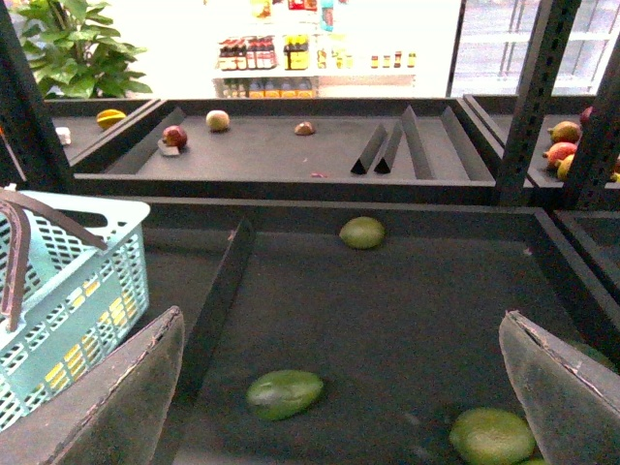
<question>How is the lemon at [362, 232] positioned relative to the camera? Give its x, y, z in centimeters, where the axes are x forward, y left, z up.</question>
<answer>79.1, -10.7, 0.9</answer>
